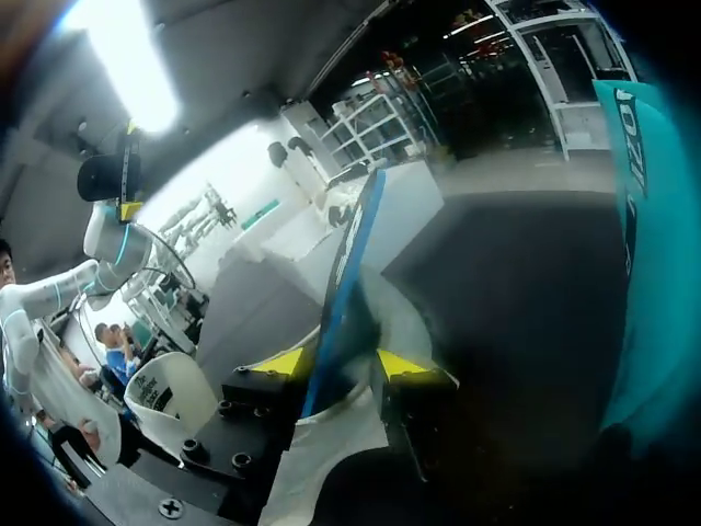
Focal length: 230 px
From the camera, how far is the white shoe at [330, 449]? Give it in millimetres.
158

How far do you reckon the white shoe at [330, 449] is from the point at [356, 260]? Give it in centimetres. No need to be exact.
17

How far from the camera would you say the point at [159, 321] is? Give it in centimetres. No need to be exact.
155

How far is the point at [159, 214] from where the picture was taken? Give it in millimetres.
3408

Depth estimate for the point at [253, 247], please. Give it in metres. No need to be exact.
0.96

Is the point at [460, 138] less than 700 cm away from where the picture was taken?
Yes.

